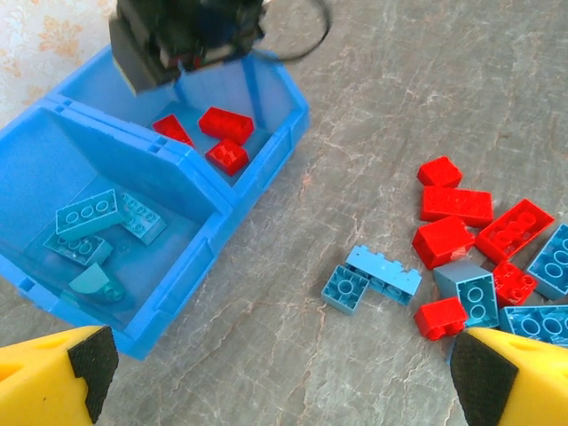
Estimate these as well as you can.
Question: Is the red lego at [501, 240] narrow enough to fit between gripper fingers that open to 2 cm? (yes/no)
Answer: no

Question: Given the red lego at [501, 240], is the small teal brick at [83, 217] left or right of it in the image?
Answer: left

